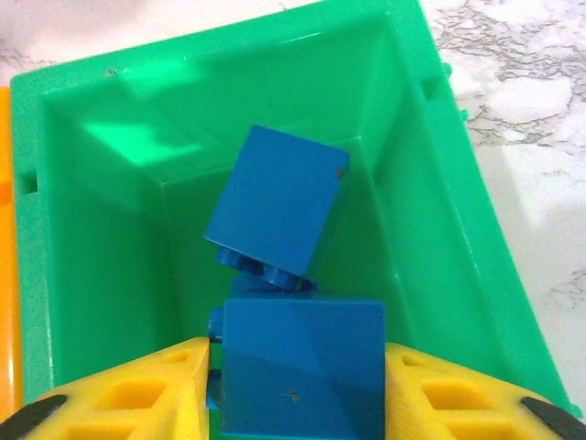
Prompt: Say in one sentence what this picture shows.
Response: A yellow gripper holds a blue toy brick over a green bin that has more blue brick inside it.

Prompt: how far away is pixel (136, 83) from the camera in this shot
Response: approx. 10.4 centimetres

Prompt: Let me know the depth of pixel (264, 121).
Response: approx. 13.8 centimetres

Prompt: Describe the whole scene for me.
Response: The camera looks down into a green plastic bin standing on a white surface with grey marbling. Blue toy bricks are in or above the bin, and one is held between two yellow gripper fingers with dark tips. Part of something orange shows along the left edge.

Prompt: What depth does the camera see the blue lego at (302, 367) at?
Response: approx. 7.8 centimetres

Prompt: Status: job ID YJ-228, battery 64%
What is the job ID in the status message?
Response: YJ-228

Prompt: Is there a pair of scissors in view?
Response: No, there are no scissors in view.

